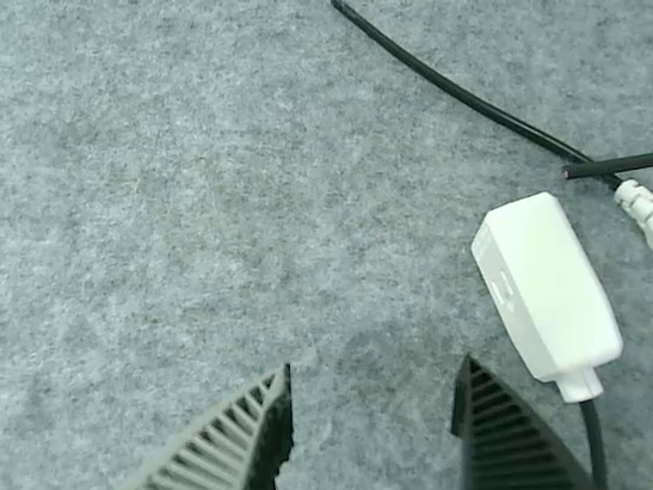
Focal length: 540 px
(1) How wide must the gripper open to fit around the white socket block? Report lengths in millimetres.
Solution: 31
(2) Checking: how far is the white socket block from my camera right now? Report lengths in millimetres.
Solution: 144
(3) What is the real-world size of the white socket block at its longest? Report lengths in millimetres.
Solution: 58
